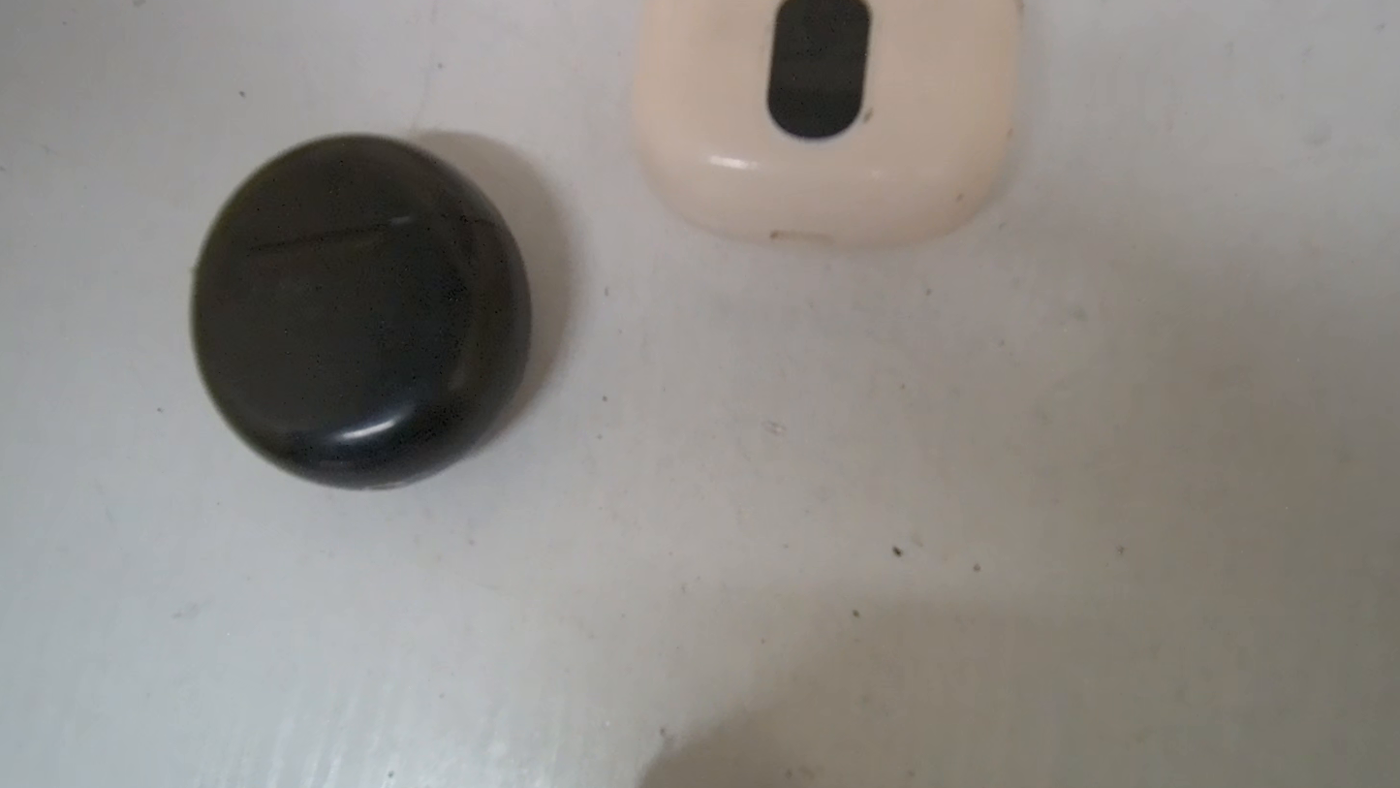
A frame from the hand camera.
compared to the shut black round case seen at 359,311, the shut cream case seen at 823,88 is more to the right in this shot.
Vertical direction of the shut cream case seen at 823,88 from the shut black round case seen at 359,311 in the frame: up
